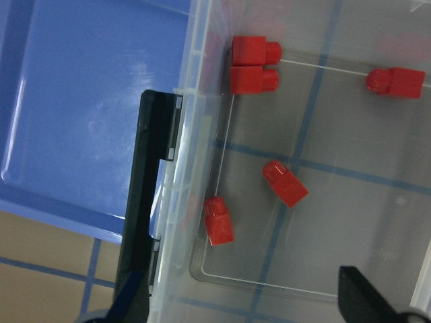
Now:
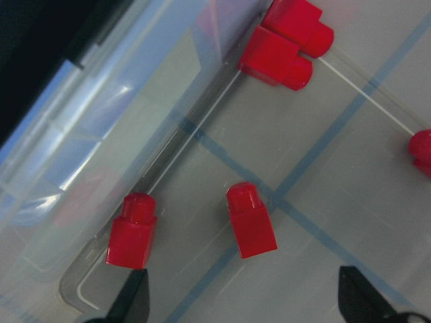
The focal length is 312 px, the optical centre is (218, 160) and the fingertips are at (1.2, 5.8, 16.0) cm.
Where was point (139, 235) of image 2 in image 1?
[223, 222]
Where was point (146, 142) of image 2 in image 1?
[202, 167]
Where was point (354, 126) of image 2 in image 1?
[324, 90]
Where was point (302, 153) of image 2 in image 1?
[298, 125]
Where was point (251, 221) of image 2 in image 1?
[285, 183]
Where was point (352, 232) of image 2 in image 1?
[359, 159]
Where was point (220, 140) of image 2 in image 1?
[243, 142]
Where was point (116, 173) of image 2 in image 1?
[196, 192]
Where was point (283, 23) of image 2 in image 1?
[244, 58]
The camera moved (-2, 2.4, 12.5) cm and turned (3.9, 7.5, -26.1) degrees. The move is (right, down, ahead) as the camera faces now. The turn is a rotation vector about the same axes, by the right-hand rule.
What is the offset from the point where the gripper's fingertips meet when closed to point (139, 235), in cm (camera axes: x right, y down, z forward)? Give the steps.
Same point in image 1: (223, 222)
Lens distortion: small, but the parallax is too slight for a reliable depth
Depth ≈ 24.0 cm
Right of the camera = (x - centre x) * depth / focal length = (139 - 218) * 24.0 / 312 = -6.1 cm
Down from the camera = (y - centre y) * depth / focal length = (235 - 160) * 24.0 / 312 = 5.8 cm
Offset = (right, down, depth) - fingertips = (-6.1, 5.8, 24.0) - (1.2, 5.8, 16.0) = (-7.3, 0.0, 8.0) cm
Between the fingers? no
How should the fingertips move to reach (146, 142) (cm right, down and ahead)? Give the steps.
Same point in image 1: (202, 167)
Lens distortion: small
With the camera's turn undone = (202, 167) rotated by (-3.9, -7.5, 26.1) degrees = (156, 171)
Disparity in y = 171 - 142 = 29 px
Pixels from centre = 171 - 160 = 11 px
Depth = (focal length * move down - pixels from centre * move ahead) / disparity = (312 * 2.4 - 11 * 12.5) / 29 = (748.8 - 137.5) / 29 = 611.3 / 29 = 21.1 cm
Right of the camera = (x - centre x) * depth / focal length = (146 - 218) * 21.1 / 312 = -4.9 cm
Down from the camera = (y - centre y) * depth / focal length = (142 - 160) * 21.1 / 312 = -1.2 cm
Offset = (right, down, depth) - fingertips = (-4.9, -1.2, 21.1) - (1.2, 5.8, 16.0) = (-6.1, -7.0, 5.1) cm
Between the fingers? no
